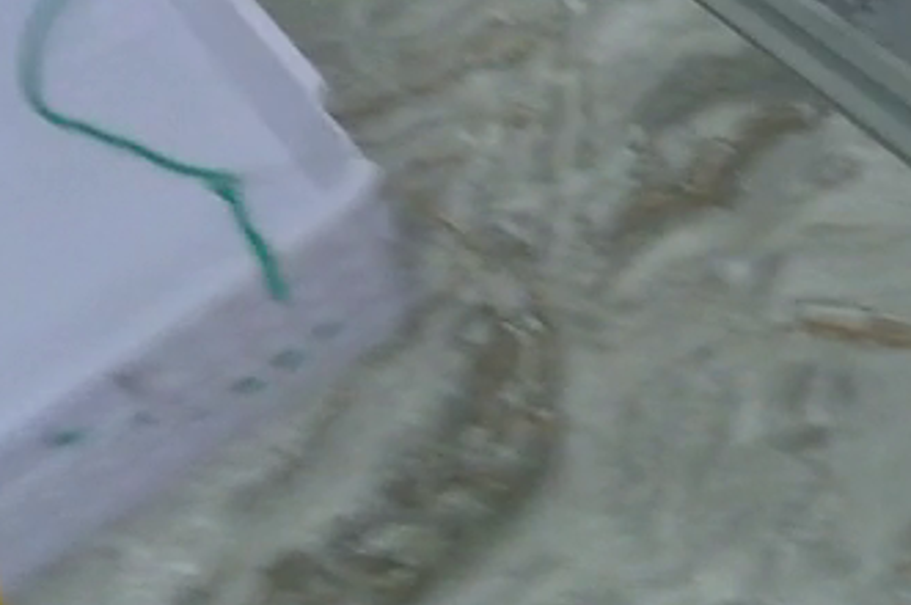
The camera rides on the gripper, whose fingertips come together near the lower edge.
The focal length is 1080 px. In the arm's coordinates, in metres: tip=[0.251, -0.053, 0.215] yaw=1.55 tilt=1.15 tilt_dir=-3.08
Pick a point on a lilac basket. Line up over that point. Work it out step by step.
Lilac basket: pixel (180, 383)
Going straight down, the gripper lands: below the image
Gap right in the image ≈ -0.125 m
Gap up in the image ≈ 0.119 m
Image right, in the arm's axes = (cos(yaw), sin(yaw)) = (cos(1.55), sin(1.55)) = (0.021, 1.000)
Image up, in the arm's axes = (-sin(yaw), cos(yaw)) = (-1.000, 0.021)
Move = gap right * image right + gap up * image up = -0.125 * (0.021, 1.000) + 0.119 * (-1.000, 0.021) = (-0.122, -0.123) m
Goal = tip + move = (0.251, -0.053) + (-0.122, -0.123) = (0.129, -0.176) m
Length of the move = sqrt((-0.122)^2 + (-0.123)^2) = 0.173 m
Lined up already (within 0.02 m)? 0.173 >= 0.02, so no
